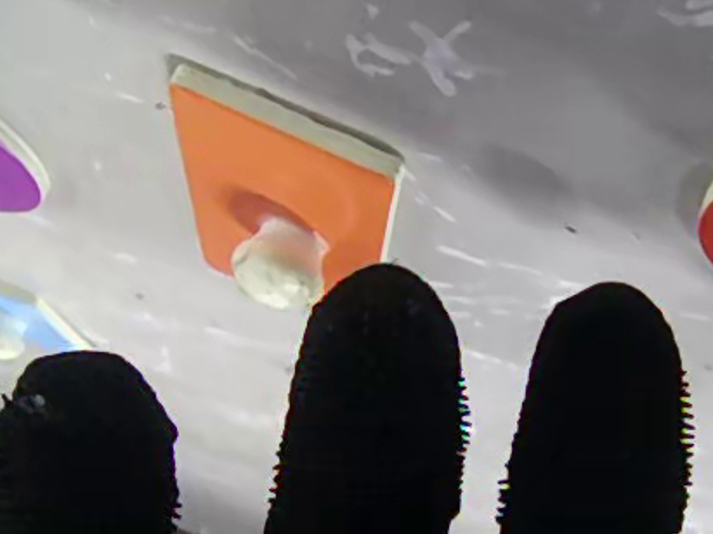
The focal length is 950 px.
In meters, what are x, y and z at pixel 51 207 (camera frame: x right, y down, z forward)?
(-0.053, -0.010, 0.184)

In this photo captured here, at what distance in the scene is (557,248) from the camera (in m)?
0.126

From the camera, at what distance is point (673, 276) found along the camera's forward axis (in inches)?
4.74

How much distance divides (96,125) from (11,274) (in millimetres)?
95

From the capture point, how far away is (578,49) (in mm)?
94

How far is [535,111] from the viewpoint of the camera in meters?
0.105

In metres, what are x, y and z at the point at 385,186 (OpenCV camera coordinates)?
(0.004, -0.010, 0.124)

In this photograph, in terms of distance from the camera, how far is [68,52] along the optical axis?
0.440ft

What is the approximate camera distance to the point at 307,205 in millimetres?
136

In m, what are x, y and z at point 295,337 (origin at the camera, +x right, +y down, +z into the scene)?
(-0.011, 0.015, 0.196)

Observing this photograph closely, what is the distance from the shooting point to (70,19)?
126mm

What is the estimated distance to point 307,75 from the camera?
0.115 meters

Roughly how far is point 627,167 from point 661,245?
0.016 m

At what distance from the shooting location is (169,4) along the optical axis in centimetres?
11.6

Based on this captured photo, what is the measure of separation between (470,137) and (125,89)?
0.050m
